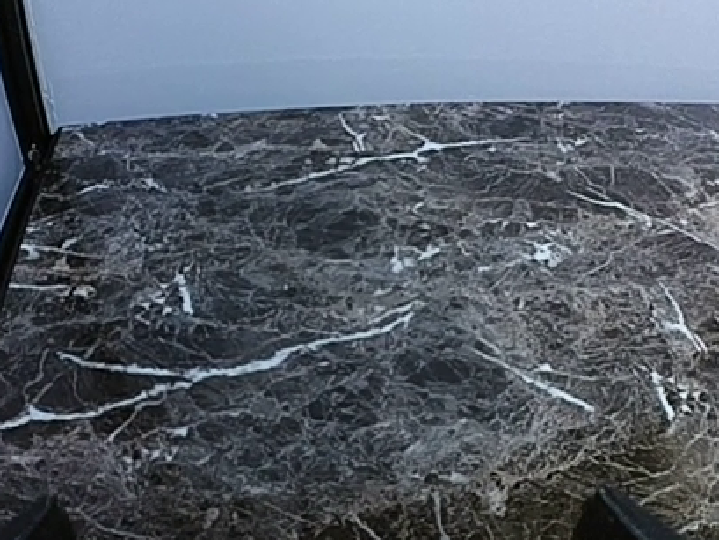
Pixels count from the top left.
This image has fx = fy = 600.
Question: At what distance from the camera does the surface at x=109, y=285 appear? Reply in plain English.
Answer: Depth: 38.9 centimeters.

Question: By how much does the camera's distance to the surface at x=515, y=248 exceed its distance to the surface at x=53, y=352? Reply in plain English.
Answer: Approximately 10.5 centimeters.

Question: Determine whether the surface at x=463, y=152 or the surface at x=55, y=526 is closer to the camera. Reply in plain English.
Answer: The surface at x=55, y=526.

Question: I'm wondering how far the surface at x=463, y=152 is from the surface at x=619, y=150. Reply in plain English.
Answer: I get 17.4 centimeters.

Question: Quick sanity check: the surface at x=647, y=359 more than 70 centimeters out from the camera? Answer yes or no.
Answer: no

